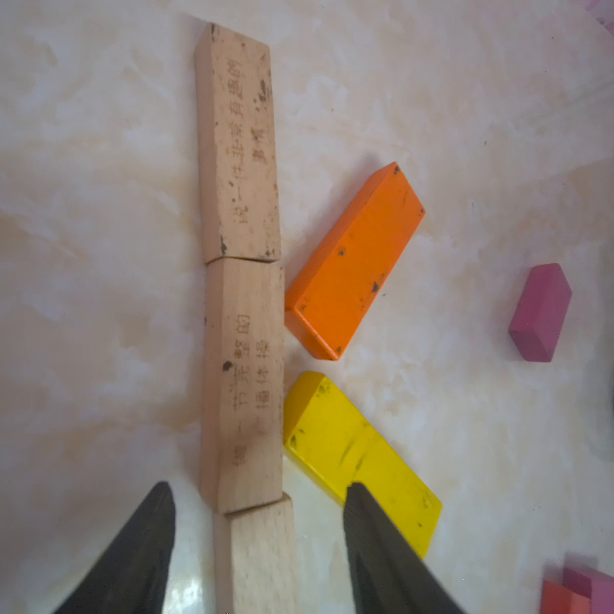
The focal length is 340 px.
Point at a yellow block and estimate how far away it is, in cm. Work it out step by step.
Location: (333, 442)
Edges: (331, 494), (386, 443)
Apparent size = √((386 - 331)² + (494 - 443)²) = 75 px
True size ≈ 3.1 cm
Depth = focal length · true size / apparent size = 340 · 3.1 / 75 = 14.1 cm
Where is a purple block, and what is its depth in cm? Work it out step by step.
Location: (534, 327)
Edges: (525, 360), (555, 263)
Apparent size = √((555 - 525)² + (360 - 263)²) = 102 px
True size ≈ 6.6 cm
Depth = focal length · true size / apparent size = 340 · 6.6 / 102 = 22.0 cm
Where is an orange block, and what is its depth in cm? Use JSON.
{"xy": [333, 290], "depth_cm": 13.4}
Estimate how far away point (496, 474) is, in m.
0.206
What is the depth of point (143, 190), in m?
0.114
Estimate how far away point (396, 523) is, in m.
0.142
